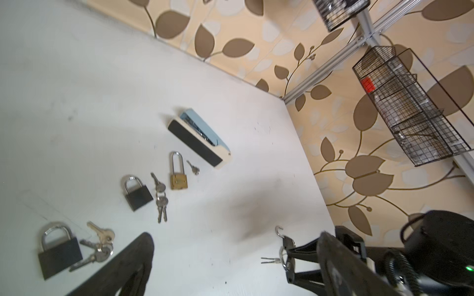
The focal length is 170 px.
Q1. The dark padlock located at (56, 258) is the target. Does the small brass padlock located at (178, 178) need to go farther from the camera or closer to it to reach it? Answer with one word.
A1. closer

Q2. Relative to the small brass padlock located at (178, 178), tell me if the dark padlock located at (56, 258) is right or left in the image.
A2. left

